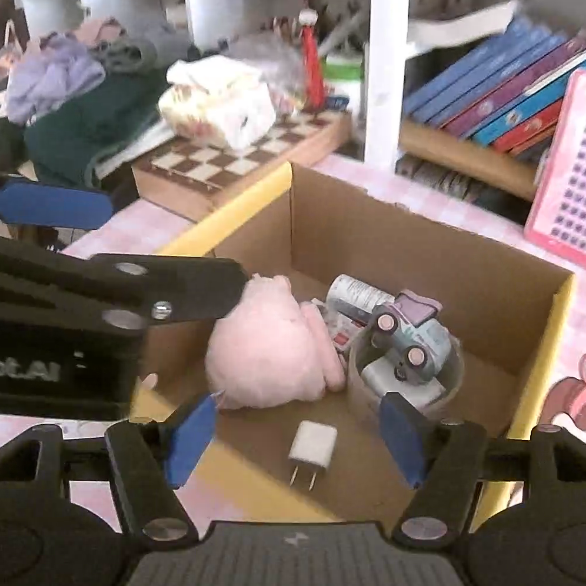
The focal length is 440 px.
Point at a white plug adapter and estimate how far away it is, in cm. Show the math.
Position in the image: (312, 449)
Endpoints: (290, 450), (330, 461)
Span in pixels = √((330 - 290)² + (461 - 450)²) = 41 px
Actual span ≈ 2.6 cm
Distance = focal length · actual span / span in pixels = 440 · 2.6 / 41 = 27.9 cm
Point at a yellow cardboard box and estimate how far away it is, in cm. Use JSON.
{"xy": [552, 329], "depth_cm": 22.8}
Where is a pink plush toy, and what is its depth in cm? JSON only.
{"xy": [262, 352], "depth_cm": 28.0}
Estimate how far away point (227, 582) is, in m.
0.05
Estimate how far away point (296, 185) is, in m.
0.35
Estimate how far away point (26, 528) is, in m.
0.05
